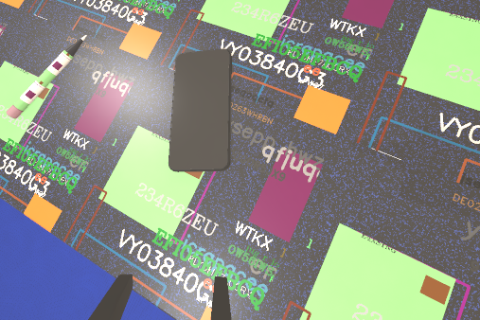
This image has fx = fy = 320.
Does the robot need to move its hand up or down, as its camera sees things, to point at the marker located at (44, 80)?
up

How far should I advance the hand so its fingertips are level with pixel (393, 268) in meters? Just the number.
0.146

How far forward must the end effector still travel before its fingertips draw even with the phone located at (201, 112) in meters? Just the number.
0.258

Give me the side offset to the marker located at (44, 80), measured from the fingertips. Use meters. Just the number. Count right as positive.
-0.236

